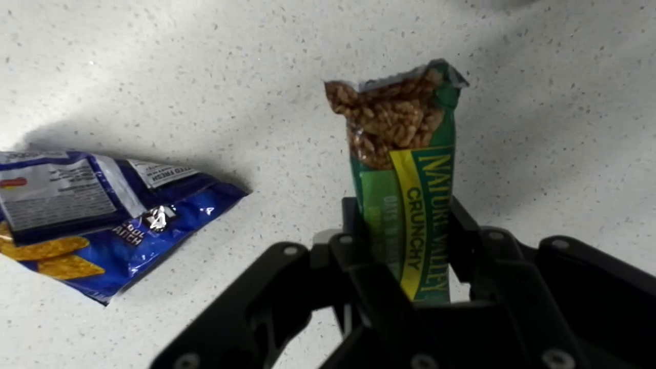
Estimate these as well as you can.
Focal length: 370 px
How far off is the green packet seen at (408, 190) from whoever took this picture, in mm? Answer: 138
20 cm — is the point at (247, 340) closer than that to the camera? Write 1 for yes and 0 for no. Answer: 1
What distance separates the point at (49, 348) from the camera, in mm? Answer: 299
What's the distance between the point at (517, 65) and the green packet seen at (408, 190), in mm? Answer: 166
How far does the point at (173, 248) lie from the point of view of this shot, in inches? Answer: 10.9
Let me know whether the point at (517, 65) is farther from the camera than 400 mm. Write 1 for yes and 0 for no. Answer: 0
